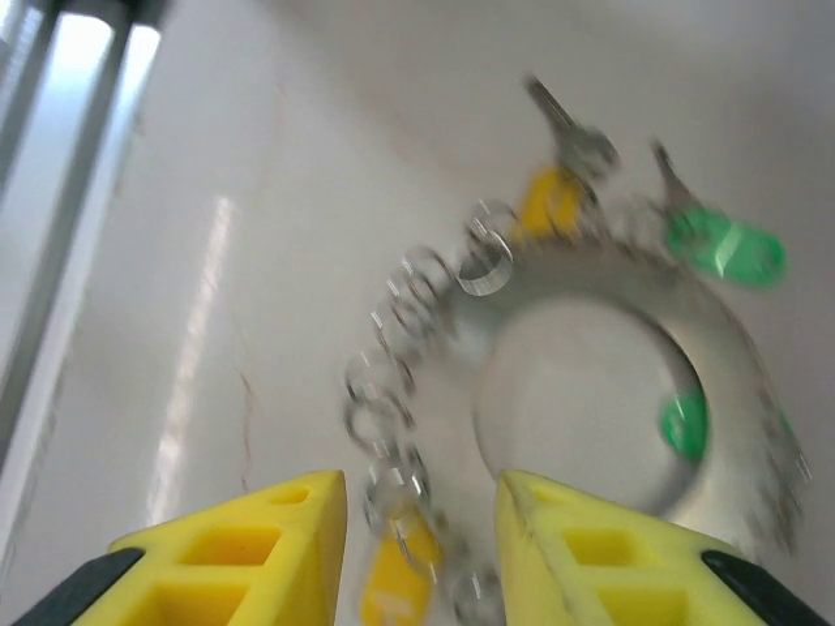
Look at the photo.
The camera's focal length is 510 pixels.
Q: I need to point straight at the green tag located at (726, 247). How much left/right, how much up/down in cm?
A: Jog 12.3 cm right and 0.4 cm up.
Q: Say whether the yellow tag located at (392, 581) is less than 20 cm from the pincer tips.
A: Yes.
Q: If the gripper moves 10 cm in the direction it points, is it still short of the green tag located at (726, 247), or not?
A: Yes.
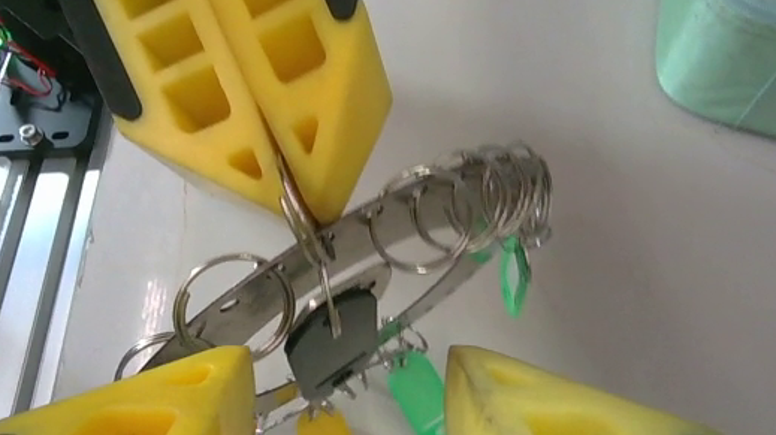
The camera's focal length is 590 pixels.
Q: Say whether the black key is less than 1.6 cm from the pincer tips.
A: No.
